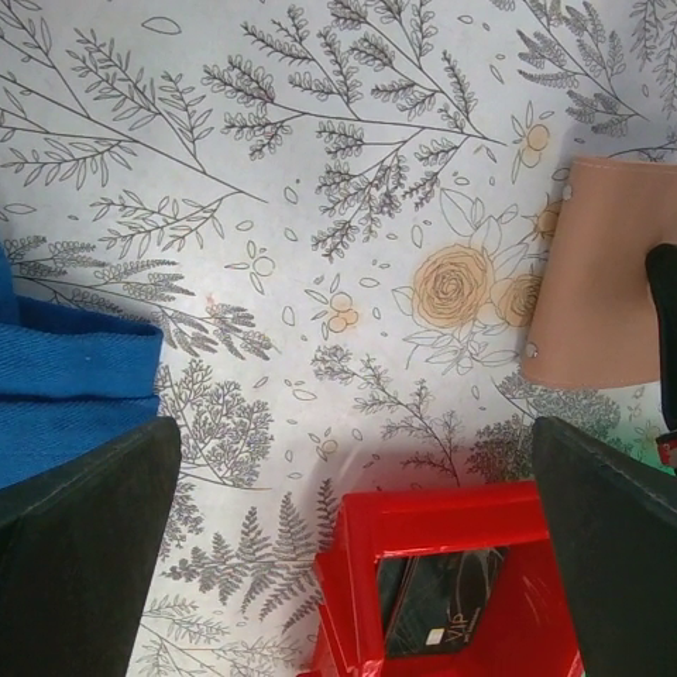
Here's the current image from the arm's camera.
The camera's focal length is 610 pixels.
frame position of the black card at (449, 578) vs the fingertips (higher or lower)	lower
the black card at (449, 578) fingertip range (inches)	8.0
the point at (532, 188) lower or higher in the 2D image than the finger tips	higher
